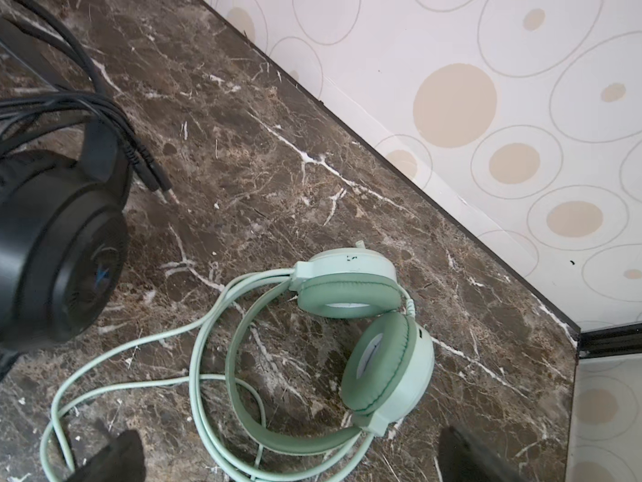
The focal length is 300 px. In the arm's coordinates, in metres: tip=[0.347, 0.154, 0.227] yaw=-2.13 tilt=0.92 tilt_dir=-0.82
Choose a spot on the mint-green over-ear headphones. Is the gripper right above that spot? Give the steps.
Mint-green over-ear headphones: pixel (346, 286)
Spot straight below the gripper: (215, 422)
Error right in the picture ≈ 0.094 m
Error up in the picture ≈ 0.102 m
Picture right, in the arm's axes = (cos(yaw), sin(yaw)) = (cos(-2.13), sin(-2.13)) = (-0.531, -0.848)
Picture up, in the arm's axes = (-sin(yaw), cos(yaw)) = (0.848, -0.531)
Move = error right × picture right + error up × picture up = 0.094 × (-0.531, -0.848) + 0.102 × (0.848, -0.531) = (0.037, -0.134) m
New position = tip + move = (0.347, 0.154) + (0.037, -0.134) = (0.384, 0.020) m
Distance to move = √(0.037² + (-0.134)²) = 0.139 m
Lined up (within 0.02 m)? 0.139 ≥ 0.02, so no
